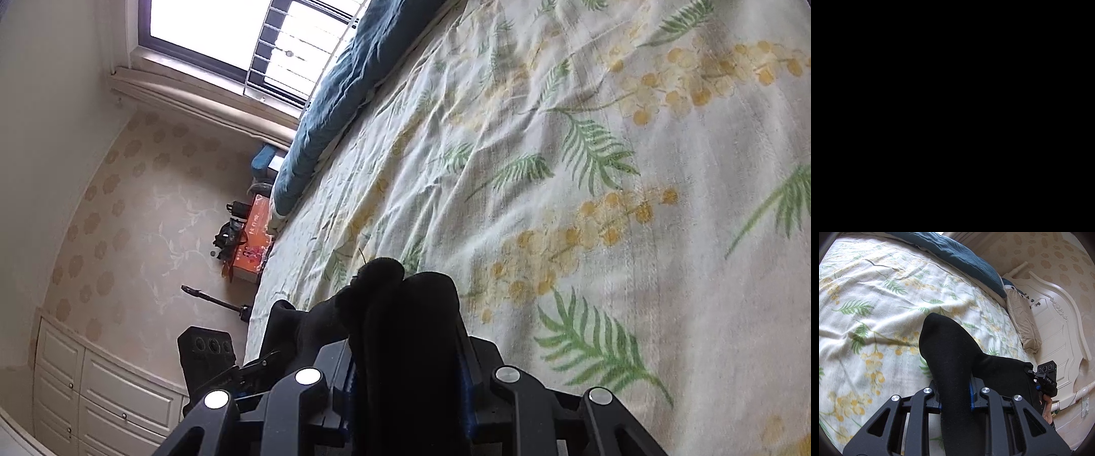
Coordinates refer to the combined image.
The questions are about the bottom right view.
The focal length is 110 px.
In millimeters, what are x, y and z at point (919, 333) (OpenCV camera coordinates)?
(-51, -15, 137)

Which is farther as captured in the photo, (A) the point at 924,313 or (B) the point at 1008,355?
(B) the point at 1008,355

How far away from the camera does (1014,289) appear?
63.3 centimetres

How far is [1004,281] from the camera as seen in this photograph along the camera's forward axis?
0.649 meters

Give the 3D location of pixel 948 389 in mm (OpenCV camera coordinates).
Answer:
(-6, 36, 79)

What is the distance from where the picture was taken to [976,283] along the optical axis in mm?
483

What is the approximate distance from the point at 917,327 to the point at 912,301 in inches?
2.11

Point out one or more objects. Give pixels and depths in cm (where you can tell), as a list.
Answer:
- beige pillow [1022,323]: 54.9 cm
- white headboard [1060,321]
- floral bed sheet [870,301]: 9.9 cm
- black pants [950,352]: 8.8 cm
- dark blue quilt [965,258]: 40.3 cm

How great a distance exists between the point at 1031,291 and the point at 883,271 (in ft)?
3.898

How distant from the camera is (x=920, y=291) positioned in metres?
0.182

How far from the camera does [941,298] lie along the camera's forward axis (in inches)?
8.57

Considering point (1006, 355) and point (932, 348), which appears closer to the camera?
point (932, 348)

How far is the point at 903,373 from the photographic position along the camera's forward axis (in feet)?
0.328

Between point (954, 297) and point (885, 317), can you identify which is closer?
point (885, 317)

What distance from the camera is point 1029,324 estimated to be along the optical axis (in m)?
0.543

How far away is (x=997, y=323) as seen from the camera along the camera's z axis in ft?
1.375

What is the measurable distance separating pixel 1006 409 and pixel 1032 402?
20.5 cm
